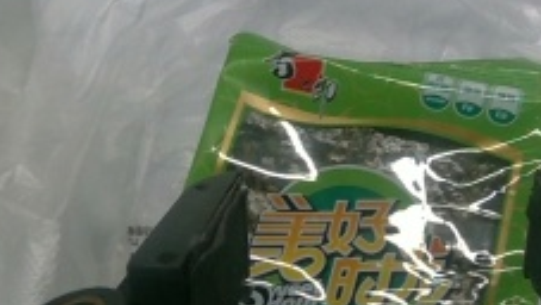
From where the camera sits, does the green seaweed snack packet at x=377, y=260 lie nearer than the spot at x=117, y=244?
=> yes
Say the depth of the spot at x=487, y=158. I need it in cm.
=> 13.9 centimetres
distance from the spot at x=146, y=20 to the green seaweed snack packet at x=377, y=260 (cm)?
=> 12.4 centimetres
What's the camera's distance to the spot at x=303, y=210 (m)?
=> 0.148 metres
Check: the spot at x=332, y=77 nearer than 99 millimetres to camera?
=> no
